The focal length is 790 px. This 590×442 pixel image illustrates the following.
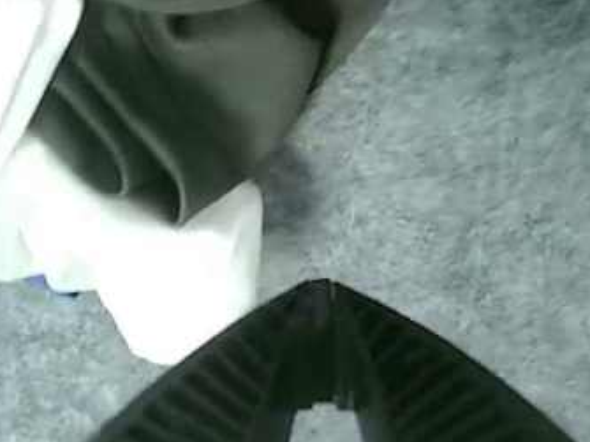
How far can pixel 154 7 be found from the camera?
0.166 m

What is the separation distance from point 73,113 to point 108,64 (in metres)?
0.014

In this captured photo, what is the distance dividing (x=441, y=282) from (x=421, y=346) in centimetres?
10.5

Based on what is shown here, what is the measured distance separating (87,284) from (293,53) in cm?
8.2

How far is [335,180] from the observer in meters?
0.212

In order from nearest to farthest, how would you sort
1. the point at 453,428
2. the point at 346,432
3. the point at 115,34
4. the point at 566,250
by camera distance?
1. the point at 453,428
2. the point at 115,34
3. the point at 566,250
4. the point at 346,432

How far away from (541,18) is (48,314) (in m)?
0.162

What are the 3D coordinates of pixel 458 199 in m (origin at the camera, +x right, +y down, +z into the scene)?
(0.043, -0.005, 0.207)

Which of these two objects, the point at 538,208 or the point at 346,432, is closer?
the point at 538,208

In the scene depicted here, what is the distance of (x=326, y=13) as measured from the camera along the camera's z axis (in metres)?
0.192

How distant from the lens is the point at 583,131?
194mm

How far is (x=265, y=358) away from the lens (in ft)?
0.368

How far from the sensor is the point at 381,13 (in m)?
0.190

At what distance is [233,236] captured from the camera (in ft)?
0.614

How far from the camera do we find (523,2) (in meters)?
0.187

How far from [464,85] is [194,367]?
11.6 centimetres

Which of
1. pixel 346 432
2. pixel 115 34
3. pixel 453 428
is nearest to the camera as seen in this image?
pixel 453 428

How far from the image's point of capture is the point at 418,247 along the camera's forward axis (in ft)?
0.700

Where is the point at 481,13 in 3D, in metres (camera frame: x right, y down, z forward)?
(0.046, -0.051, 0.190)

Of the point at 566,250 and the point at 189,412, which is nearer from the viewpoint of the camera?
the point at 189,412

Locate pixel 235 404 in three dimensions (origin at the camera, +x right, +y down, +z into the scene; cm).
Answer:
(-0.7, 2.3, 10.3)

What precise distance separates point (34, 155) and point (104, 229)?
0.022 meters

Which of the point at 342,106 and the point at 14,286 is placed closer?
the point at 342,106
